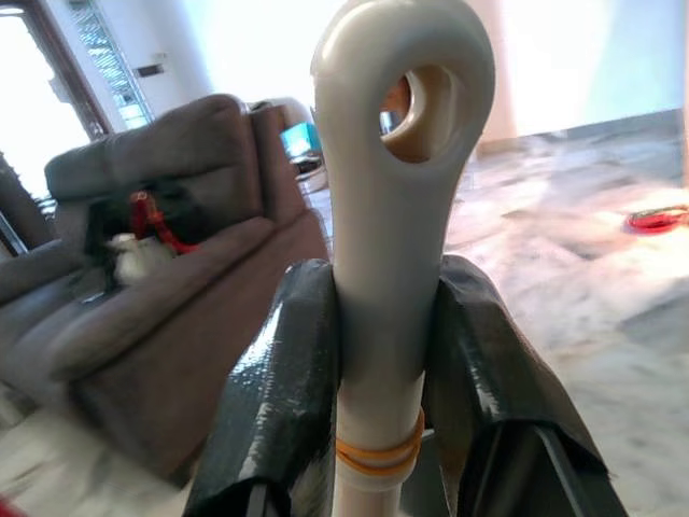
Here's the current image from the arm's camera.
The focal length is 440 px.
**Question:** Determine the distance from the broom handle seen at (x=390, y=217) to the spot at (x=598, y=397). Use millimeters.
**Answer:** My estimate is 1079mm.

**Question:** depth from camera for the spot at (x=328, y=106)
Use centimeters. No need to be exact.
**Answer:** Estimated at 6cm.

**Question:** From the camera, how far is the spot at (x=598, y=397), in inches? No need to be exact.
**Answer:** It's about 37in away.

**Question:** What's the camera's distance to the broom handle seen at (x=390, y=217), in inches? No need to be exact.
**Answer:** 3in.

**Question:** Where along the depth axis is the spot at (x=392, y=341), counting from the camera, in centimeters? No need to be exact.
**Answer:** About 8cm.

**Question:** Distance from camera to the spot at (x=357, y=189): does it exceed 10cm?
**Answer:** Nope.

